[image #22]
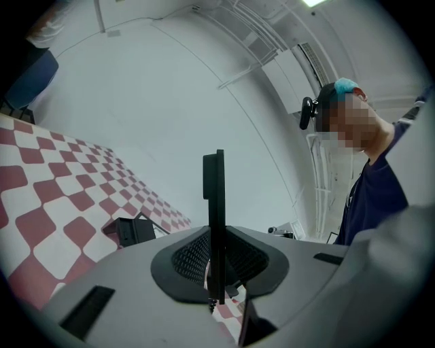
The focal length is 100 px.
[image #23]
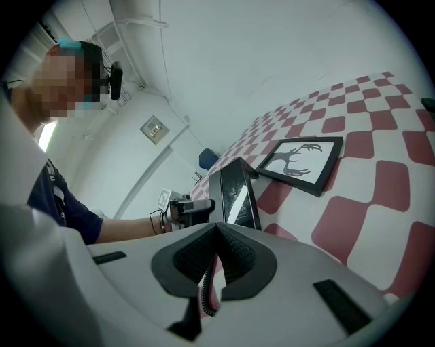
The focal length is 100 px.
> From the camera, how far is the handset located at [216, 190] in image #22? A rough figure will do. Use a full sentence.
The distance from the camera to the handset located at [216, 190] in image #22 comes out to 11 cm.
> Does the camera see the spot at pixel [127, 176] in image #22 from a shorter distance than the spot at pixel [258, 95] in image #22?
Yes
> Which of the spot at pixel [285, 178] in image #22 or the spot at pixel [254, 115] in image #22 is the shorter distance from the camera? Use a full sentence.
Comparing the spot at pixel [285, 178] in image #22 and the spot at pixel [254, 115] in image #22, the smaller distance from the camera belongs to the spot at pixel [254, 115] in image #22.
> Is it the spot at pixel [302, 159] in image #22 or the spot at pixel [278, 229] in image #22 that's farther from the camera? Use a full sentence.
As for the spot at pixel [302, 159] in image #22 and the spot at pixel [278, 229] in image #22, the farther away is the spot at pixel [302, 159] in image #22.
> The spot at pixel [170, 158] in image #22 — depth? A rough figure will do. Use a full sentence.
The depth of the spot at pixel [170, 158] in image #22 is 87 cm.
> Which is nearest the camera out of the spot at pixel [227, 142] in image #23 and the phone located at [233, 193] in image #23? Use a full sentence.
Out of the spot at pixel [227, 142] in image #23 and the phone located at [233, 193] in image #23, closest to the camera is the phone located at [233, 193] in image #23.
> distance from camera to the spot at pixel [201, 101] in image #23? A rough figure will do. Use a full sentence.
The spot at pixel [201, 101] in image #23 has a depth from the camera of 125 cm.
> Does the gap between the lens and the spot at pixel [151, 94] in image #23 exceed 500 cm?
No
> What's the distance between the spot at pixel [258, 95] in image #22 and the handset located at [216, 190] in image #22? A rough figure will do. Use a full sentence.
The distance from the spot at pixel [258, 95] in image #22 to the handset located at [216, 190] in image #22 is 177 cm.
